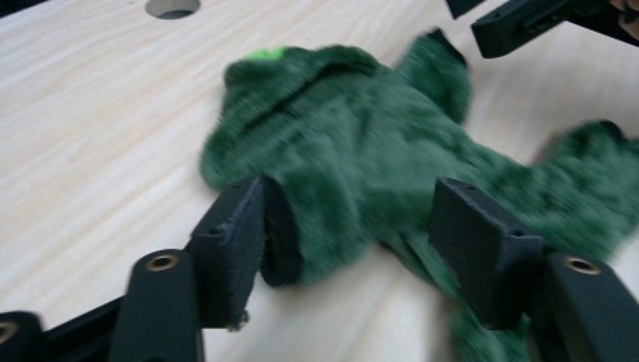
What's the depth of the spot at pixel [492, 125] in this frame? 24.4 centimeters
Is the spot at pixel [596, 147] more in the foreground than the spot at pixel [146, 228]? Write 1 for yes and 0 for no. 0
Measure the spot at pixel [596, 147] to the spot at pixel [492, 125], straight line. 6.3 centimeters
